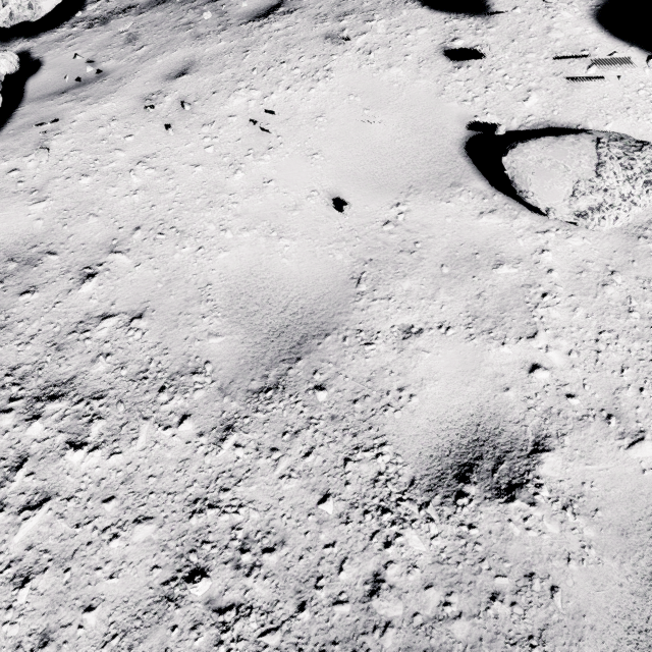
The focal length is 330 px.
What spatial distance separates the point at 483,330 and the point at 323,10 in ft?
12.7

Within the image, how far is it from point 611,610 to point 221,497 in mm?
1686

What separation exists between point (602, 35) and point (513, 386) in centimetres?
323

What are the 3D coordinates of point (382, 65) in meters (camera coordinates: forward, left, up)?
(2.88, -0.50, 2.30)

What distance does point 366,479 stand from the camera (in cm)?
158

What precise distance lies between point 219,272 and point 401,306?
1.20 metres

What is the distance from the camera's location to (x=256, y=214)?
238 cm

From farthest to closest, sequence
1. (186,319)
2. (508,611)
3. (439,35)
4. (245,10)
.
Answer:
(245,10) → (439,35) → (186,319) → (508,611)

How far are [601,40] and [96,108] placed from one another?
4495mm

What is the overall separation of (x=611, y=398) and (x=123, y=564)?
2.51 meters

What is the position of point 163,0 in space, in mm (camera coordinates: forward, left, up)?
(4605, 2296, 4598)

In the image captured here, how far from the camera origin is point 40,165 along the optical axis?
2697 mm

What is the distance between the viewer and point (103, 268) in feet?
7.21

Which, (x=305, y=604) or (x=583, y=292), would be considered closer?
(x=305, y=604)

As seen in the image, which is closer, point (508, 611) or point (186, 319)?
point (508, 611)

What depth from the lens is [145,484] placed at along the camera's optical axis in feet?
5.23

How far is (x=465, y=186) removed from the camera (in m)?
2.41

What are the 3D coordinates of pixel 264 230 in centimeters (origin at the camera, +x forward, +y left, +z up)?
(231, 44, 67)

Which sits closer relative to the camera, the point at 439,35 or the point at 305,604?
the point at 305,604

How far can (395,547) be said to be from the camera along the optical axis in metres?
1.45

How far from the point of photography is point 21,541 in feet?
4.92

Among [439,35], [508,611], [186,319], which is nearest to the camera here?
[508,611]

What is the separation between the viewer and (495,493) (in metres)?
1.53
